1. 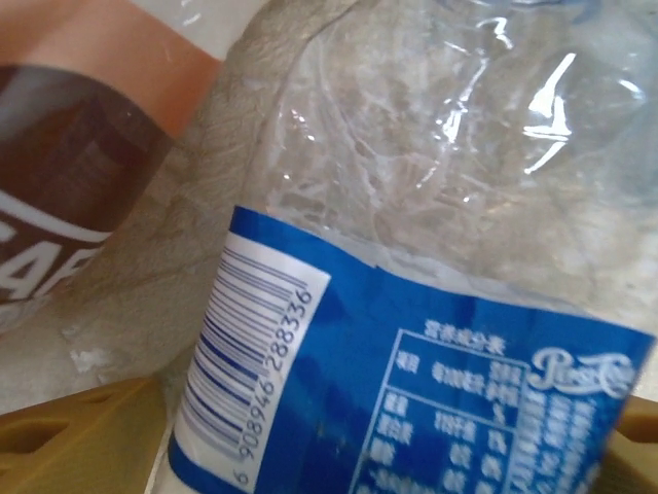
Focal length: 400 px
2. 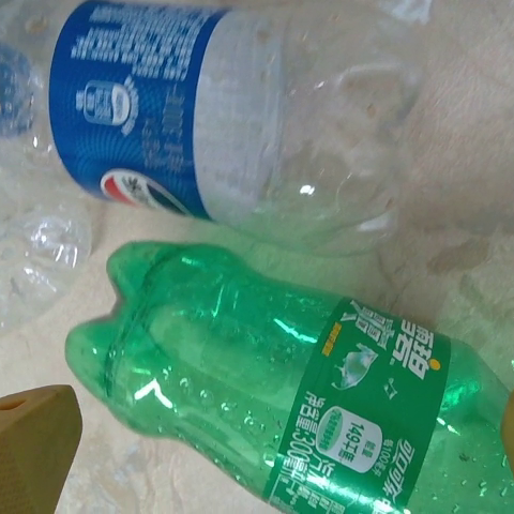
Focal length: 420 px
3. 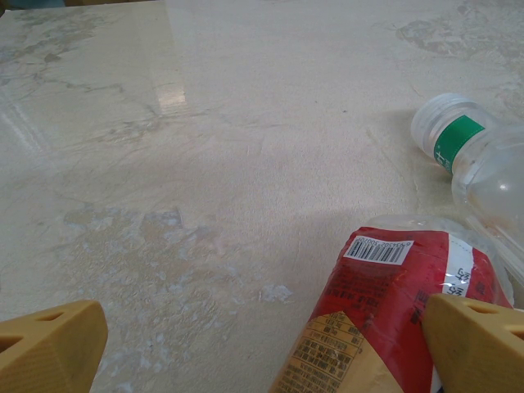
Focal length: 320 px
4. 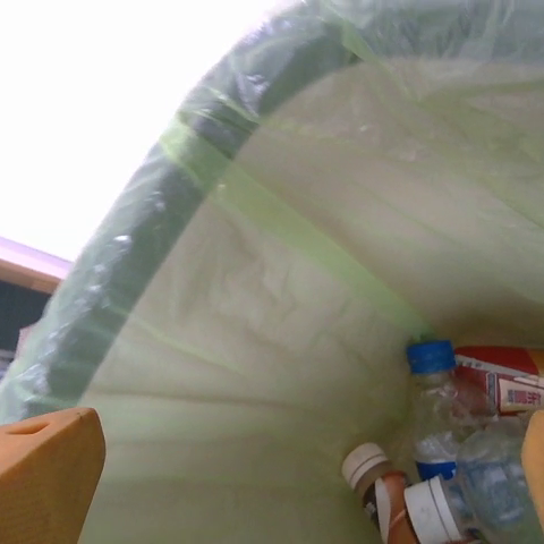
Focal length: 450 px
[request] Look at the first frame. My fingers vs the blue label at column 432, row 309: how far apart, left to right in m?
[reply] Right 0.014 metres
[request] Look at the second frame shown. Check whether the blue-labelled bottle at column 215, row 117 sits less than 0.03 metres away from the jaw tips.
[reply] No
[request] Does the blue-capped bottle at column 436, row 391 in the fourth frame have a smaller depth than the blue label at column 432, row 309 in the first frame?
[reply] No
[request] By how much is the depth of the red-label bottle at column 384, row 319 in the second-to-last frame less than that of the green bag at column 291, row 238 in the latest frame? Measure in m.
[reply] 0.096 metres
